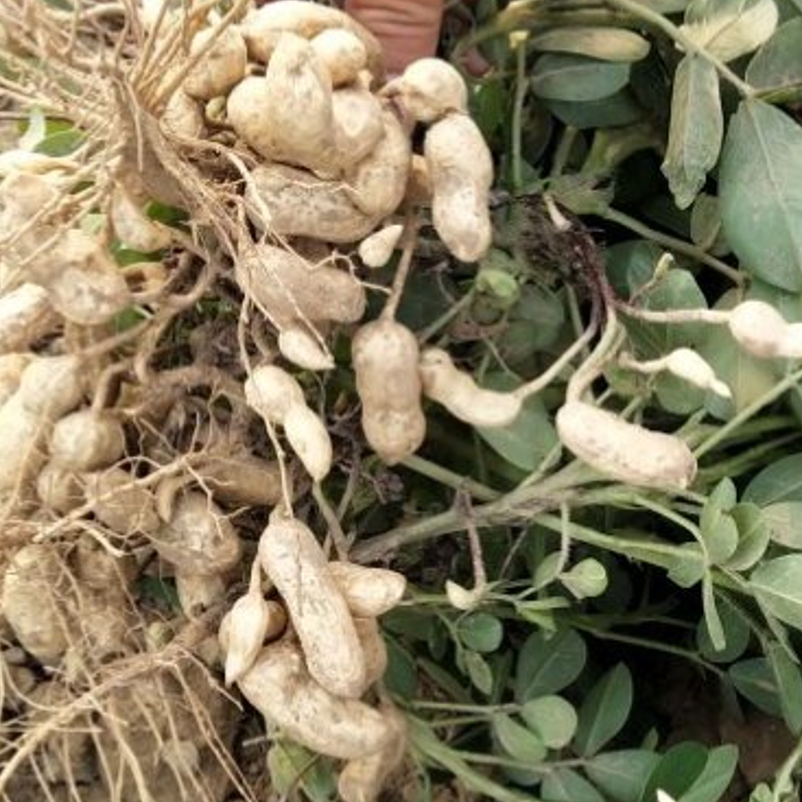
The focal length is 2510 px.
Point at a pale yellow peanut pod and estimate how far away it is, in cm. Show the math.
Position in the image: (313, 606)
Edge pixels: (272, 514), (355, 698)
Size in the image = sqrt((355 - 272)^2 + (698 - 514)^2) = 202 px
Real size: about 4.0 cm
Distance = focal length * real size / size in the image = 2510 * 4.0 / 202 = 49.7 cm
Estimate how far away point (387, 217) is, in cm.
51.1
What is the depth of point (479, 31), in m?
0.544
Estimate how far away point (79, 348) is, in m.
0.513
